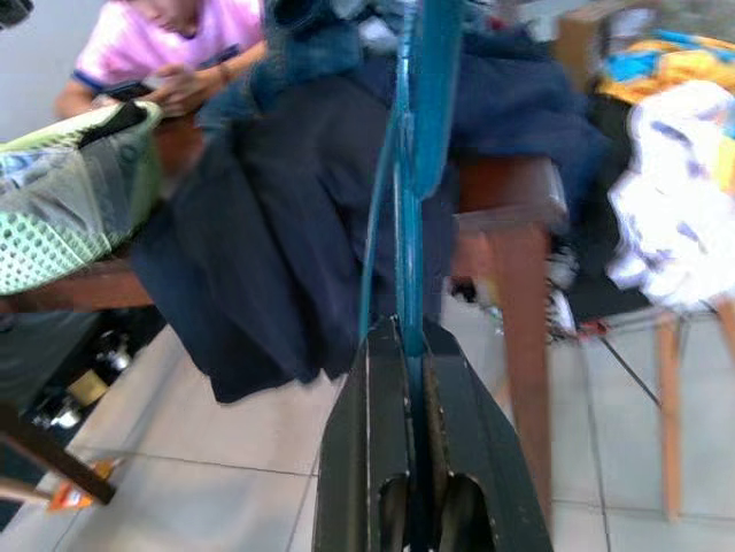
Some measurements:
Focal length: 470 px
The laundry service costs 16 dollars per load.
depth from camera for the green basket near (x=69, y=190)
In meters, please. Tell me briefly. Seen from the camera, the green basket near (x=69, y=190) lies at a depth of 0.43 m.
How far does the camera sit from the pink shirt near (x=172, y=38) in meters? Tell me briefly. Measured from the camera, the pink shirt near (x=172, y=38) is 0.98 m away.
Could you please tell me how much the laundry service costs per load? 16 dollars
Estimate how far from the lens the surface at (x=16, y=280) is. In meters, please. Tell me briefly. The distance from the camera to the surface at (x=16, y=280) is 0.45 m.
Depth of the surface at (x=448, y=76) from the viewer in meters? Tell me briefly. The surface at (x=448, y=76) sits 0.07 m from the camera.
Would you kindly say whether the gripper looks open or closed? It looks closed
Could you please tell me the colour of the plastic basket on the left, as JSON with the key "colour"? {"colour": "light green"}
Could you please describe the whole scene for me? This is a slightly blurry view of a cluttered room with a pale tiled floor. Dark clothes are draped over a wooden piece of furniture, with a basket to the left and more fabric piled on the right. A person in the background is holding something that looks like a phone.
